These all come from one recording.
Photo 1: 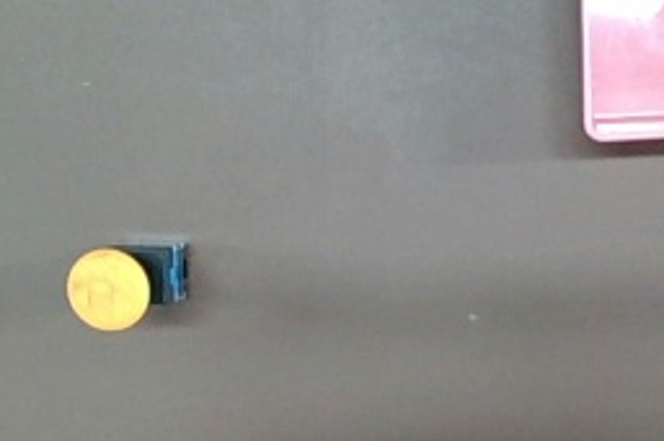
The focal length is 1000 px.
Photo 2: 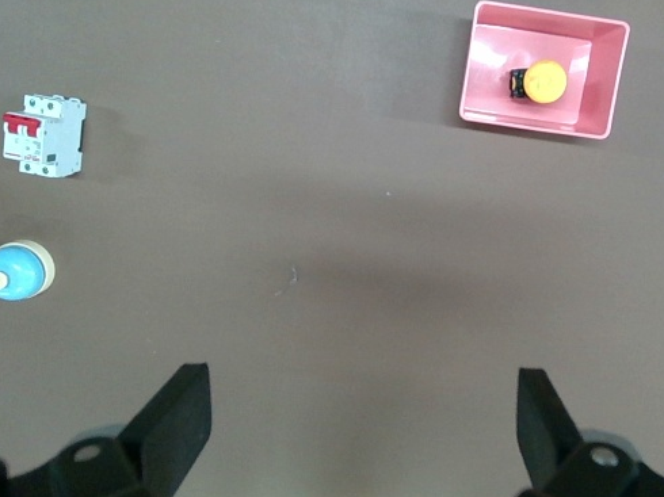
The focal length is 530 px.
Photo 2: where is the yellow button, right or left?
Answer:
right
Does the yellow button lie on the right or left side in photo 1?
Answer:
left
